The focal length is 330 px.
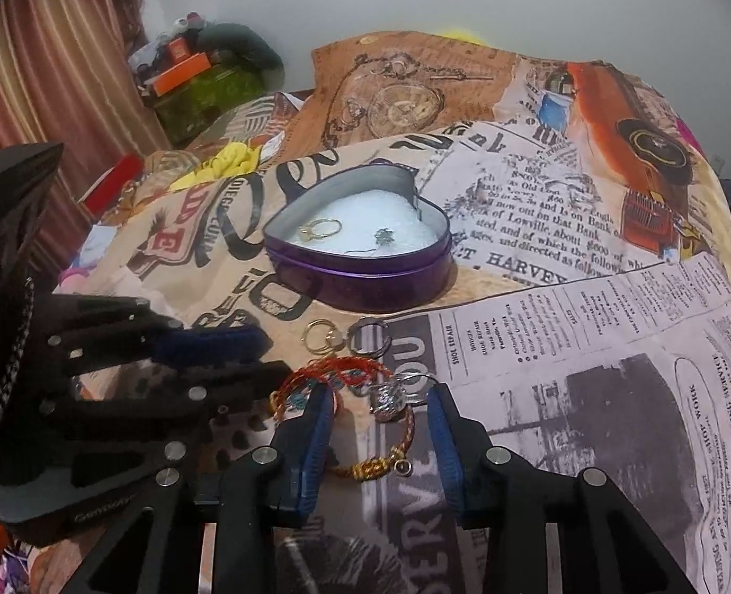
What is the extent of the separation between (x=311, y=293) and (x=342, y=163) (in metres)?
0.18

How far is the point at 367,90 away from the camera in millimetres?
478

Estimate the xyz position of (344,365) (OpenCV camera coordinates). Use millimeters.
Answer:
(-10, 32, 151)

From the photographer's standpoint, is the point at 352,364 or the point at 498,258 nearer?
the point at 352,364

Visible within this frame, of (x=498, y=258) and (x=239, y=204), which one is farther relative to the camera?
(x=239, y=204)

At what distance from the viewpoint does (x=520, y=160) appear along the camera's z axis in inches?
8.95

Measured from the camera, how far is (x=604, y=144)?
0.35 m

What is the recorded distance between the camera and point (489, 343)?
5.70 inches

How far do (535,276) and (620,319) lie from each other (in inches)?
2.18

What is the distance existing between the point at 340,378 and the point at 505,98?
450mm

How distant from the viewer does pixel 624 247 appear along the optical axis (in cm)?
16.5

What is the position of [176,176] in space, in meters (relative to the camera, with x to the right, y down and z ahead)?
(-0.531, -0.344, 0.766)

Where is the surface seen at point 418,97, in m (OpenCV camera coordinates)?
(0.084, -0.330, 0.462)

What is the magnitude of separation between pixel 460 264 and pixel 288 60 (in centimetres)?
171.4

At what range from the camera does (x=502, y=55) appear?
1.718 ft

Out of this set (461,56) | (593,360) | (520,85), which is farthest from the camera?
(461,56)

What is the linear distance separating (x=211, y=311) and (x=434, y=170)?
19.1 centimetres

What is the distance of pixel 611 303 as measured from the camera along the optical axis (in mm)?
143

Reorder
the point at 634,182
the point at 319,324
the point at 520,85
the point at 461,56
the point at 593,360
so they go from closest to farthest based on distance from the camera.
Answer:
the point at 593,360, the point at 319,324, the point at 634,182, the point at 520,85, the point at 461,56

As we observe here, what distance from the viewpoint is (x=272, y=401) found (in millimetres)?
138

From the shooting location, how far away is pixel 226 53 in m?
1.14

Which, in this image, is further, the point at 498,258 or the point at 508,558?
the point at 498,258

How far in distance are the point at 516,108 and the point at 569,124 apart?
100mm
